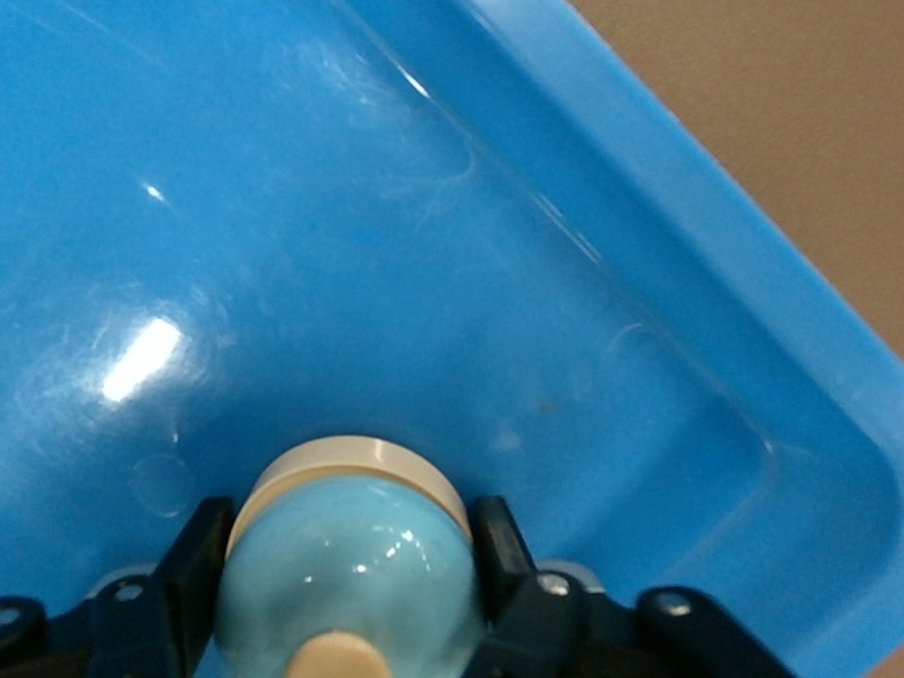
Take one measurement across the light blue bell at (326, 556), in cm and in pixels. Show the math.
True span ~ 5.1 cm
Opposite edges: (226, 556), (475, 556)
Span in the image = 475 - 226 = 249 px
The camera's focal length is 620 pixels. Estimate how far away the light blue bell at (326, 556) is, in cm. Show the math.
Distance from the camera = focal length * true span / span in the image = 620 * 5.1 / 249 = 12.7 cm
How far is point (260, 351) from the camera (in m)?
0.149
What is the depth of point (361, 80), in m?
0.140
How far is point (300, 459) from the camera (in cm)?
14.1
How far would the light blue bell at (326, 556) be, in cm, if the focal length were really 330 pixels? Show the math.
Distance from the camera = focal length * true span / span in the image = 330 * 5.1 / 249 = 6.8 cm
